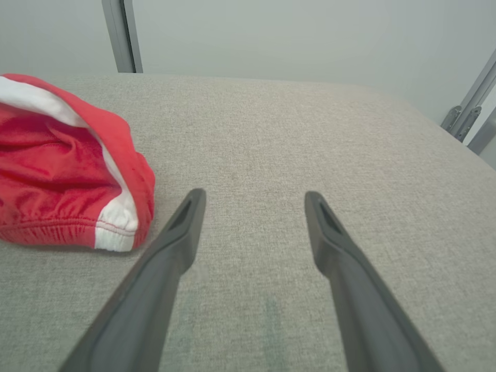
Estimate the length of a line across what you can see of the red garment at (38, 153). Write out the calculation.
Physical size: about 9.4 cm
Edges: (19, 242), (54, 86)
Apparent size = sqrt((54 - 19)^2 + (242 - 86)^2) = 160 px
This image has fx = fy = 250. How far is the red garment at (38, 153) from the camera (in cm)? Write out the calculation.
Depth = focal length * physical size / apparent size = 250 * 9.4 / 160 = 14.7 cm
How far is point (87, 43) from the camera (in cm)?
59.1
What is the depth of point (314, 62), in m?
0.671
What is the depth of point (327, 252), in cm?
8.3
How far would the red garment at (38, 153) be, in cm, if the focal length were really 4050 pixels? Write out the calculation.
Depth = focal length * physical size / apparent size = 4050 * 9.4 / 160 = 237.9 cm
